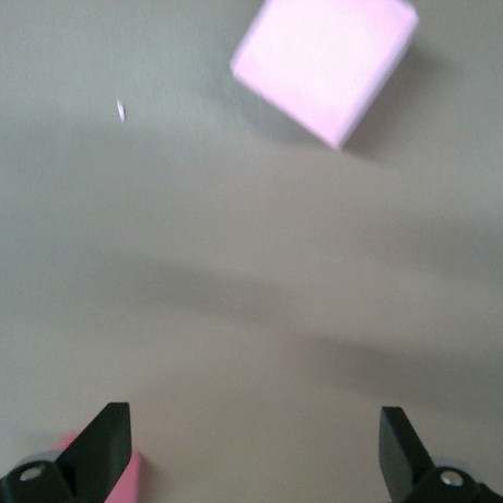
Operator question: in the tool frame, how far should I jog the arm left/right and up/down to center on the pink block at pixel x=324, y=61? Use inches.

It's 1.1 in to the right and 5.9 in up in the gripper's frame.

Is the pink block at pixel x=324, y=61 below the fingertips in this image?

No.

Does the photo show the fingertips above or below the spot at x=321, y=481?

In the photo, the fingertips are above the spot at x=321, y=481.

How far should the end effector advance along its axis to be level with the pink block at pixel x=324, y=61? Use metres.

0.035 m forward.

